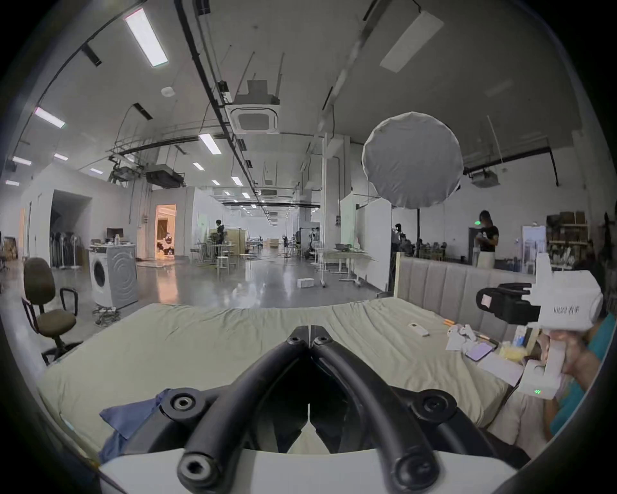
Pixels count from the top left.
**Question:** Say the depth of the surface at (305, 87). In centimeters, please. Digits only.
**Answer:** 384.4

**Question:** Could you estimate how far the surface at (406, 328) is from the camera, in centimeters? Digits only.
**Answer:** 85.3

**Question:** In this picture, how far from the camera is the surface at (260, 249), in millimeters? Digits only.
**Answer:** 7546

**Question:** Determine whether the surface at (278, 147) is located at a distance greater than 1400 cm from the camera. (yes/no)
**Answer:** No

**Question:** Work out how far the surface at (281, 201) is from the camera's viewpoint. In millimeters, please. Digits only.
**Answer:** 8414

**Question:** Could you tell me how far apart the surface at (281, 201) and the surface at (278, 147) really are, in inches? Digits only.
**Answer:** 99.4

